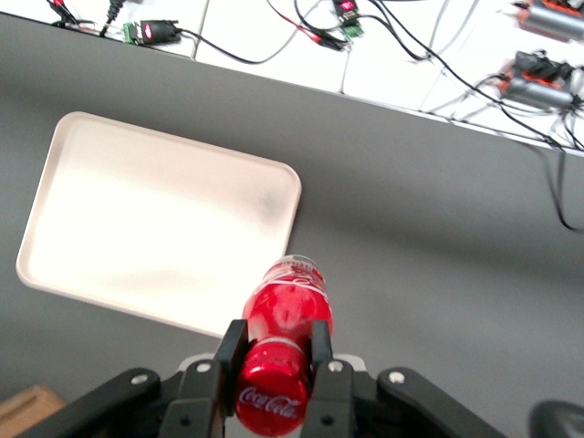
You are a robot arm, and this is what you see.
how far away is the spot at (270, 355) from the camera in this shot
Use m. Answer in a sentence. In this image, the depth of the spot at (270, 355) is roughly 0.116 meters.
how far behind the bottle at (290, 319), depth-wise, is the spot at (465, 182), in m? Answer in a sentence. Relative to the bottle at (290, 319), the spot at (465, 182) is further back by 0.387 meters.
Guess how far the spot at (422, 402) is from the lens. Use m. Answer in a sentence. The camera's distance to the spot at (422, 402) comes out to 0.090 meters.
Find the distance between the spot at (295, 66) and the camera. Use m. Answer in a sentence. The spot at (295, 66) lies at roughly 0.547 meters from the camera.
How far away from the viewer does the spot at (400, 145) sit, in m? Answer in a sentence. The range from the camera to the spot at (400, 145) is 0.536 meters.
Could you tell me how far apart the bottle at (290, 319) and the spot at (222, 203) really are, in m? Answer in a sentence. The vector from the bottle at (290, 319) to the spot at (222, 203) has a length of 0.404 meters.
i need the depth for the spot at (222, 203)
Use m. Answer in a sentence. The spot at (222, 203) appears at a camera distance of 0.530 meters.
